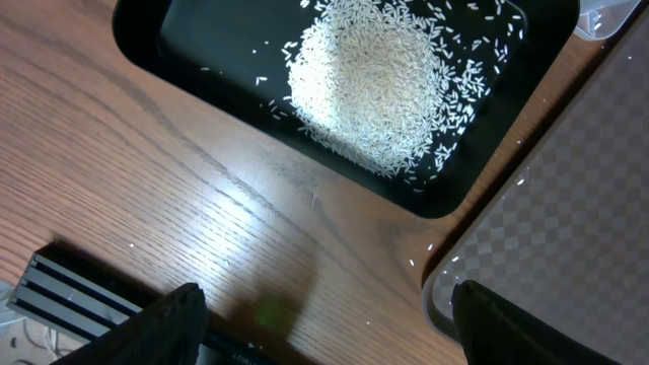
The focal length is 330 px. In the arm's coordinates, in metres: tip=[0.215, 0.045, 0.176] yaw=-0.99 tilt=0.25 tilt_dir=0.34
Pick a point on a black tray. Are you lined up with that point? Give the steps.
Black tray: pixel (176, 34)
Going straight down, the gripper lands at: (312, 174)
Error right in the image ≈ -0.103 m
Error up in the image ≈ 0.109 m
Image right, in the arm's axes = (cos(yaw), sin(yaw)) = (cos(-0.99), sin(-0.99)) = (0.549, -0.836)
Image up, in the arm's axes = (-sin(yaw), cos(yaw)) = (0.836, 0.549)
Move = error right × image right + error up × image up = -0.103 × (0.549, -0.836) + 0.109 × (0.836, 0.549) = (0.035, 0.146) m
Goal = tip + move = (0.215, 0.045) + (0.035, 0.146) = (0.250, 0.191) m
Distance to move = √(0.035² + 0.146²) = 0.150 m
Lined up (within 0.02 m)? 0.150 ≥ 0.02, so no
